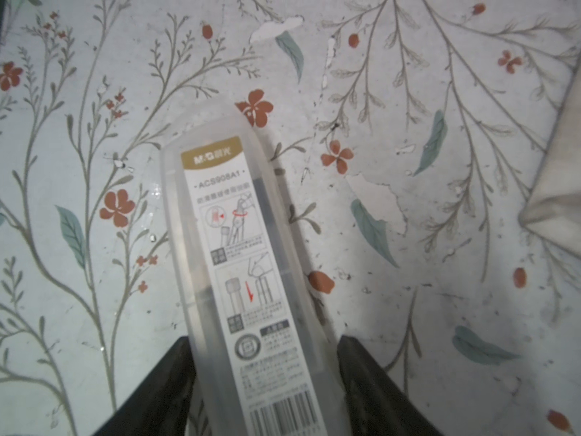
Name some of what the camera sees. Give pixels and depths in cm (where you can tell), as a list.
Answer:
- floral tabletop (431, 301): 10.9 cm
- clear plastic compass-set case (246, 263)

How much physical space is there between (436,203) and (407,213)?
1.4cm

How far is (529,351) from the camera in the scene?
109 mm

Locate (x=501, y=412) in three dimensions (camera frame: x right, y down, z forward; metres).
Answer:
(0.081, 0.070, 0.104)

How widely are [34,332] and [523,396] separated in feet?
0.653

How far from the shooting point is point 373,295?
0.108 meters

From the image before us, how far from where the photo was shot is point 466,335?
0.108 m

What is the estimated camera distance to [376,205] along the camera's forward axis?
11.5 cm

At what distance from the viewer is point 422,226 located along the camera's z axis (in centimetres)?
11.5

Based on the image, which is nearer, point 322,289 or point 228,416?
point 228,416

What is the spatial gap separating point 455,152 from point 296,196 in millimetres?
78

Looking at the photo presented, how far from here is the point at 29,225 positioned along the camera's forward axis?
0.328ft

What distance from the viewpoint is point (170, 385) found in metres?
0.076

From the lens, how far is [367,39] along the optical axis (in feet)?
0.433

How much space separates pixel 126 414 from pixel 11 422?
7.9 cm

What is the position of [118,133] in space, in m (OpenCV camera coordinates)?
(-0.085, -0.039, 0.111)

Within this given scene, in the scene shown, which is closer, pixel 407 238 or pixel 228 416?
pixel 228 416
